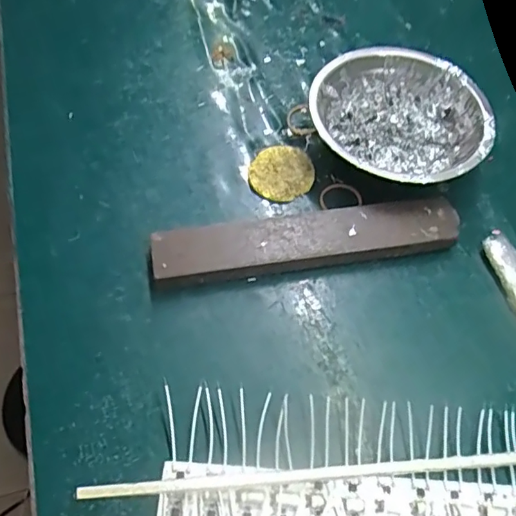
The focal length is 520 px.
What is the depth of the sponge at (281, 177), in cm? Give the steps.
Edge pixels: (248, 173), (315, 173)
Real size ≈ 4.8 cm
Size in the image = 315 - 248 = 67 px
Depth = focal length * real size / size in the image = 520 * 4.8 / 67 = 37.3 cm
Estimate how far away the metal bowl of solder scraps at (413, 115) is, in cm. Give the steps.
Edge pixels: (310, 115), (494, 115)
Real size ≈ 13.4 cm
Size in the image = 494 - 310 = 184 px
Depth = focal length * real size / size in the image = 520 * 13.4 / 184 = 37.9 cm
